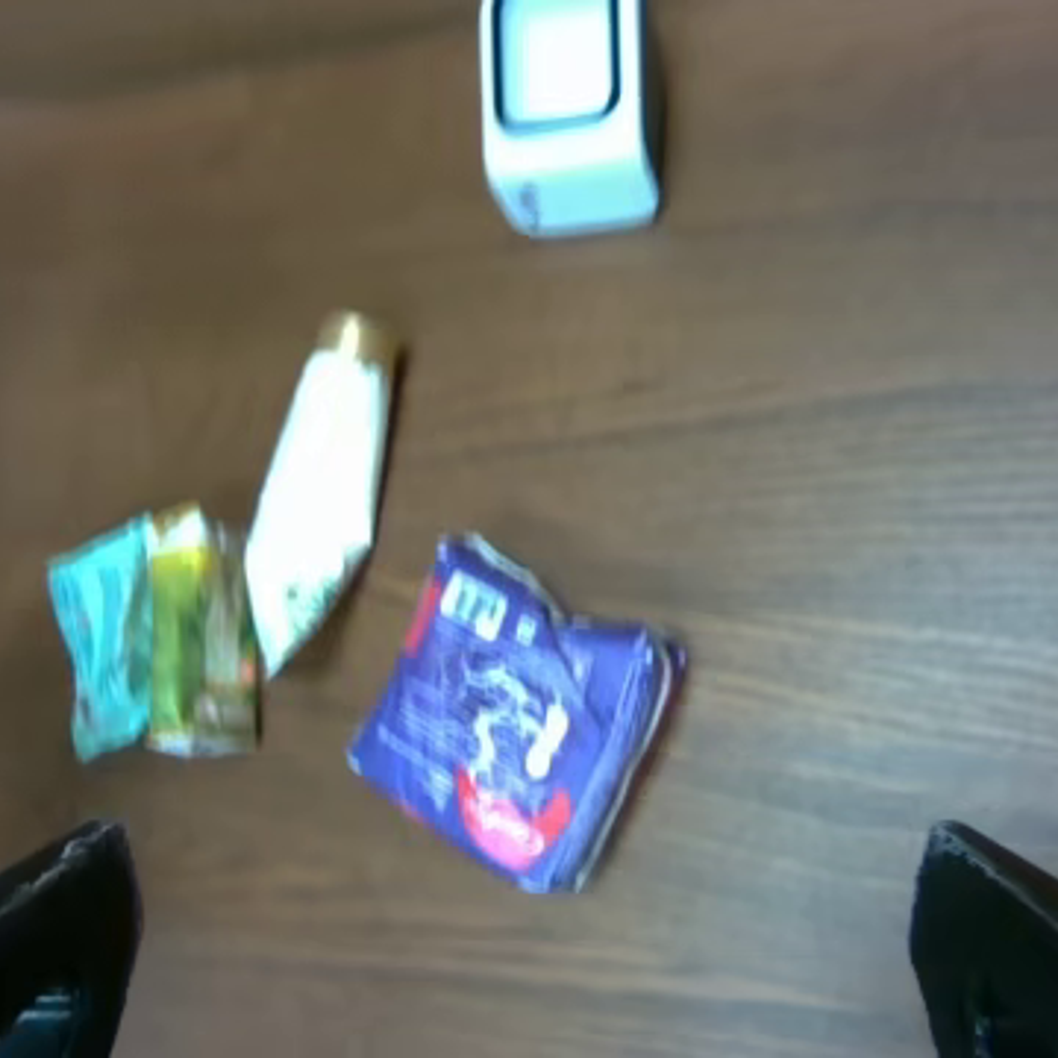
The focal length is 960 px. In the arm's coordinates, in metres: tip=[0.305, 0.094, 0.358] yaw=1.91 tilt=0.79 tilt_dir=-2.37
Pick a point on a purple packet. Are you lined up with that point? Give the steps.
Purple packet: at (506, 736)
Where the gripper would land if it went straight down: (839, 810)
Error right in the picture ≈ -0.134 m
Error up in the picture ≈ 0.030 m
Picture right, in the arm's axes = (cos(yaw), sin(yaw)) = (cos(1.91), sin(1.91)) = (-0.333, 0.943)
Picture up, in the arm's axes = (-sin(yaw), cos(yaw)) = (-0.943, -0.333)
Move = error right × picture right + error up × picture up = -0.134 × (-0.333, 0.943) + 0.030 × (-0.943, -0.333) = (0.016, -0.136) m
New position = tip + move = (0.305, 0.094) + (0.016, -0.136) = (0.321, -0.042) m
Length of the move = √(0.016² + (-0.136)²) = 0.137 m
Lined up (within 0.02 m)? 0.137 ≥ 0.02, so no
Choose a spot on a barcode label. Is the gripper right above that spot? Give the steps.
Barcode label: at (474, 603)
Where the gripper would land if it went straight down: (839, 810)
Error right in the picture ≈ -0.154 m
Error up in the picture ≈ 0.093 m
Picture right, in the arm's axes = (cos(yaw), sin(yaw)) = (cos(1.91), sin(1.91)) = (-0.333, 0.943)
Picture up, in the arm's axes = (-sin(yaw), cos(yaw)) = (-0.943, -0.333)
Move = error right × picture right + error up × picture up = -0.154 × (-0.333, 0.943) + 0.093 × (-0.943, -0.333) = (-0.036, -0.176) m
New position = tip + move = (0.305, 0.094) + (-0.036, -0.176) = (0.269, -0.082) m
Length of the move = √((-0.036)² + (-0.176)²) = 0.180 m
Lined up (within 0.02 m)? 0.180 ≥ 0.02, so no
